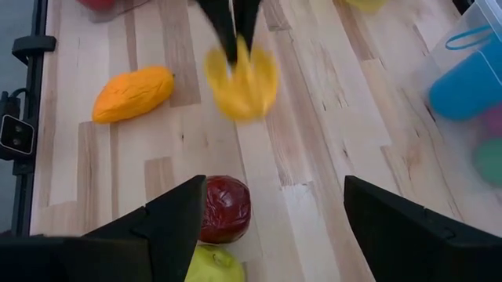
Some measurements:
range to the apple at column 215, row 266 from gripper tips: 7 inches
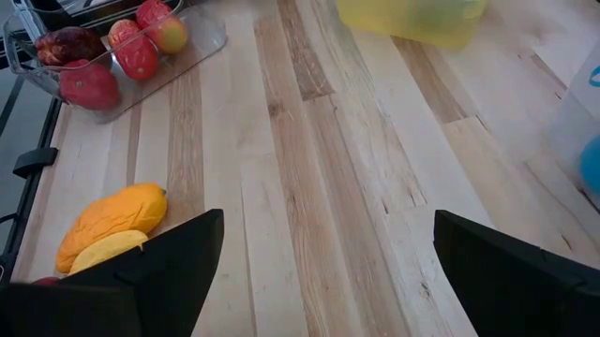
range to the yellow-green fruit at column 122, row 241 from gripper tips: 10 inches
